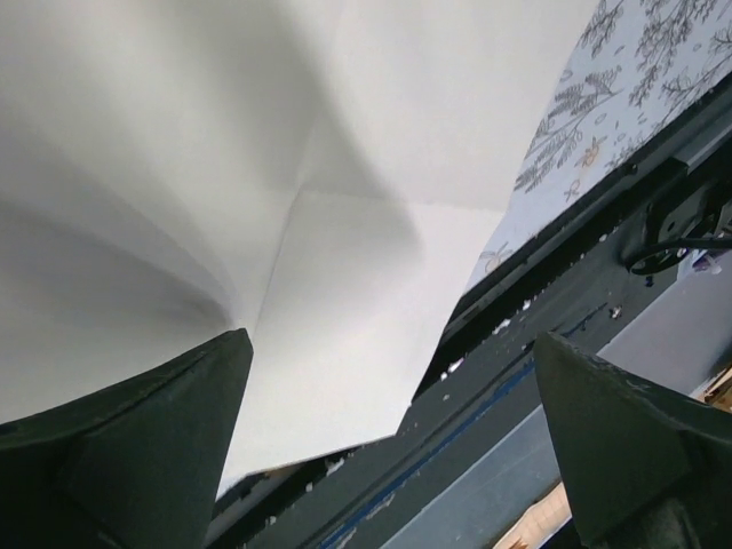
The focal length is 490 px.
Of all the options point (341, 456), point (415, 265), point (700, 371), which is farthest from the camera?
point (700, 371)

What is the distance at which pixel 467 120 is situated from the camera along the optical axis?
16.2 cm

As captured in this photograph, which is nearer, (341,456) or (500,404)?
(341,456)

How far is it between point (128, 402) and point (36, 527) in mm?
28

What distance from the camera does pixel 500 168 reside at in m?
0.184

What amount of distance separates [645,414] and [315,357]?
5.00 inches

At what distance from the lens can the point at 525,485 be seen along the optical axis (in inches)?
17.19

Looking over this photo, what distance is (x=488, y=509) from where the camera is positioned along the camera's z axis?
41.5 cm

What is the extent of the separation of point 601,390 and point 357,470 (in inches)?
7.15

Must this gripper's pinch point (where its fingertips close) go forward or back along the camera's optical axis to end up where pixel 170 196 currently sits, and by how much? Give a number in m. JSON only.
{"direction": "back", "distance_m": 0.024}

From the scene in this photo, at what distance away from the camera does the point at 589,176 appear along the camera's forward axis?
22.0 cm

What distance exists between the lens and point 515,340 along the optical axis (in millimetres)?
268

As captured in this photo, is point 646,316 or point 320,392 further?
point 646,316

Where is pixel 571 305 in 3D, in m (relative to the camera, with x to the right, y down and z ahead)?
(0.120, 0.018, 0.281)

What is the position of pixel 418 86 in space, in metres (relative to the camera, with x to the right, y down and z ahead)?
(0.016, -0.056, 0.145)

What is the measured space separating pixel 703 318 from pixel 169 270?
1.648 feet

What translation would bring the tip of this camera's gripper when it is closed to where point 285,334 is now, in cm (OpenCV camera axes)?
(-3.5, 0.1, 2.4)

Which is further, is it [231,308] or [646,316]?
[646,316]

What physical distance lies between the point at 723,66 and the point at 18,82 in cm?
28.3

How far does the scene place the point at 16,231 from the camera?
0.366ft

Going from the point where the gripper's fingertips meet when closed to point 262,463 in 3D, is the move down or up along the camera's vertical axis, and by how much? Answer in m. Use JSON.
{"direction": "down", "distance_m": 0.059}

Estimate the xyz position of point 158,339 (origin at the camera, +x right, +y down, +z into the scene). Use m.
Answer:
(-0.060, 0.019, 0.146)

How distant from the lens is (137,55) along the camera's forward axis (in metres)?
0.105

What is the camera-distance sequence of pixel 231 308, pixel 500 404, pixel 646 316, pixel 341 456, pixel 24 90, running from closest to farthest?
1. pixel 24 90
2. pixel 231 308
3. pixel 341 456
4. pixel 500 404
5. pixel 646 316

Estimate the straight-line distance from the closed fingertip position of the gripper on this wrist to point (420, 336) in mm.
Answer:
71

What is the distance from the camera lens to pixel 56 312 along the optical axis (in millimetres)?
127
